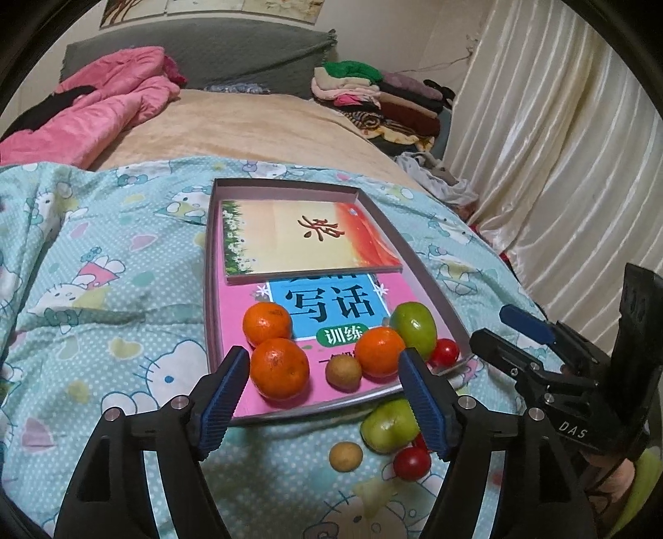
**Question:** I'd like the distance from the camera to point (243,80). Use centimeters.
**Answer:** Around 129.9 cm

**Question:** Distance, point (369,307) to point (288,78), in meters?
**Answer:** Around 1.926 m

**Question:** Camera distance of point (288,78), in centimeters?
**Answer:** Around 140.1 cm

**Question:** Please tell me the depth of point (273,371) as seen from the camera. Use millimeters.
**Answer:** Around 146 mm

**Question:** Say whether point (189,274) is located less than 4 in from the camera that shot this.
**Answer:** No

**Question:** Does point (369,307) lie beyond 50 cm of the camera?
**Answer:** No

